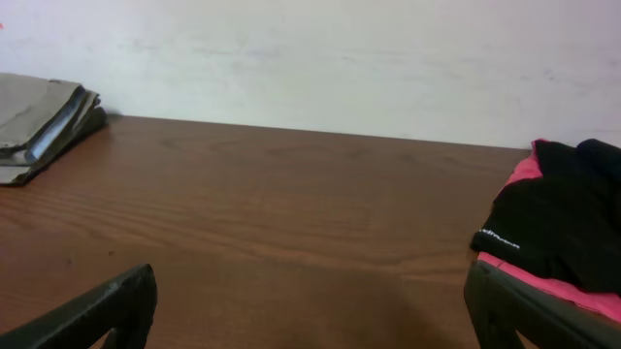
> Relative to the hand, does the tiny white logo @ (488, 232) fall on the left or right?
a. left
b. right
b
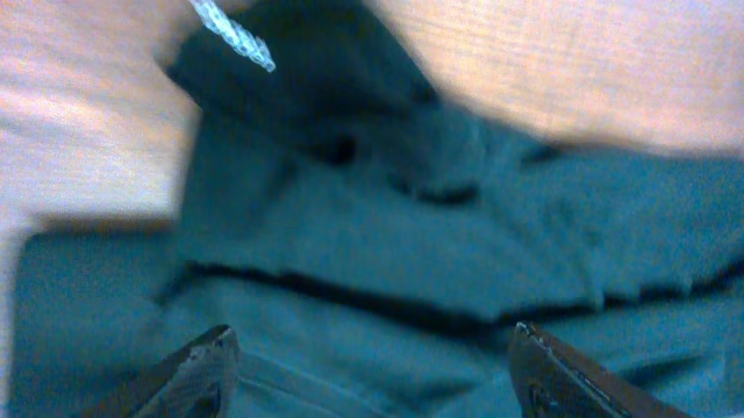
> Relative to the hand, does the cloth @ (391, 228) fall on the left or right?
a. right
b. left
a
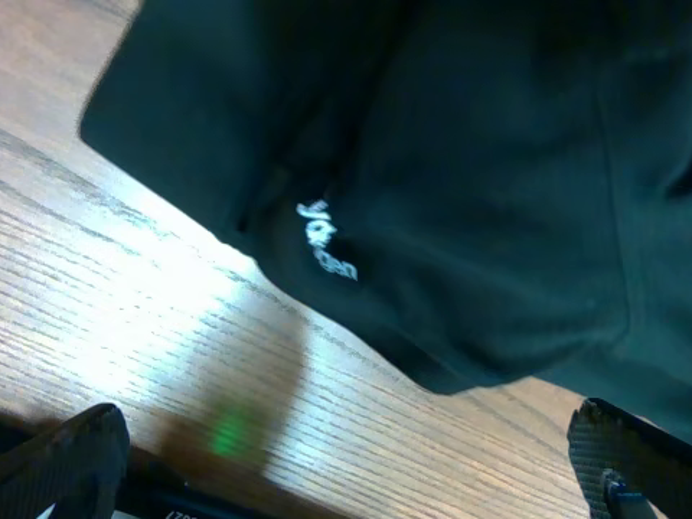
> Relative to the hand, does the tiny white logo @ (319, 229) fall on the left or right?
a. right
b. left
b
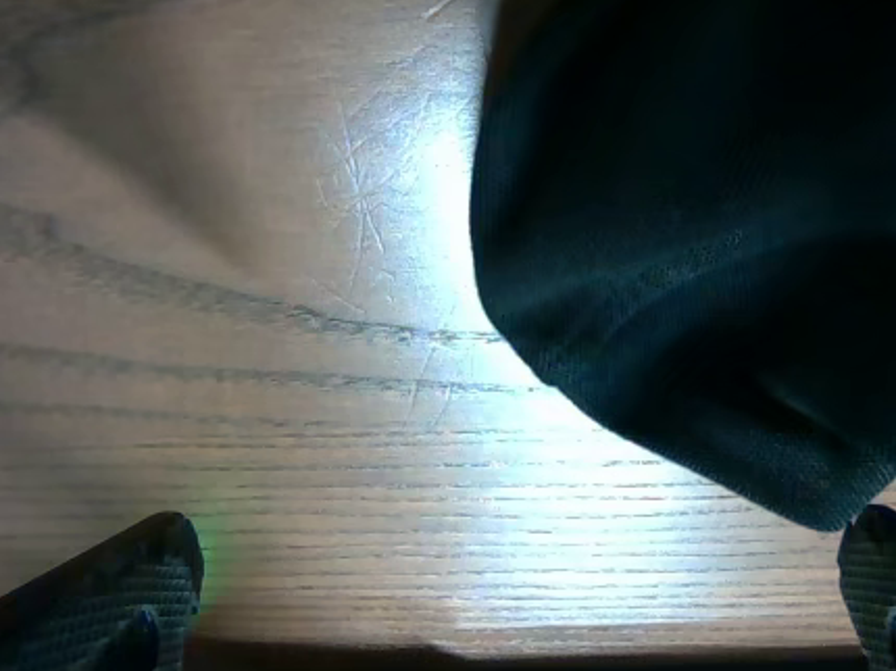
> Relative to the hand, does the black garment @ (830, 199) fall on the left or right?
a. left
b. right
b
